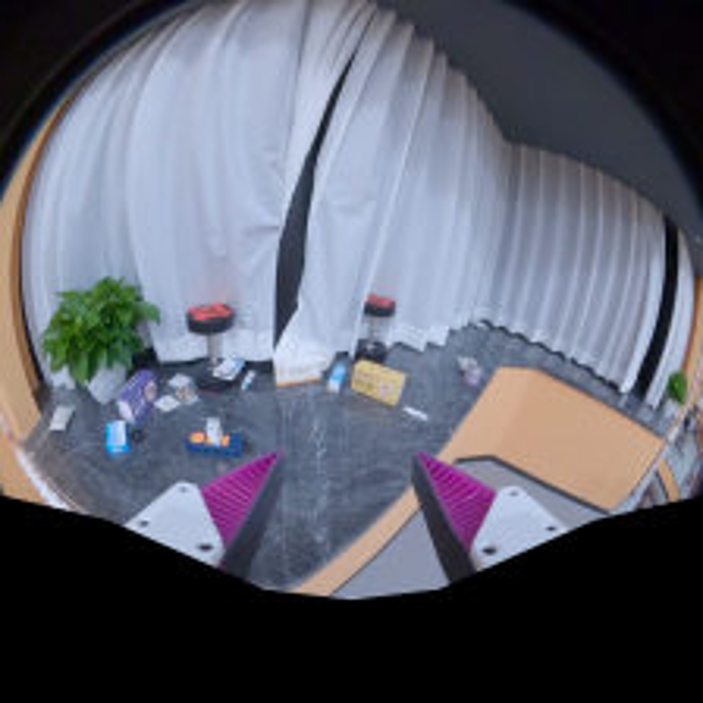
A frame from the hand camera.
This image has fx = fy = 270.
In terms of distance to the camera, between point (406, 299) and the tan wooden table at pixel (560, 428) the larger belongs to the tan wooden table at pixel (560, 428).
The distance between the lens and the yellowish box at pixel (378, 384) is 37.0 inches.
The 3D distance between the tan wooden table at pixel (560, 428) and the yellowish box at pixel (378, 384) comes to 59.1 inches.
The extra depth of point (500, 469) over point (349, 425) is 36.9 inches.
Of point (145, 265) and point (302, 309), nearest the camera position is point (145, 265).
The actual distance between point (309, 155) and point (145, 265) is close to 23.7 inches.
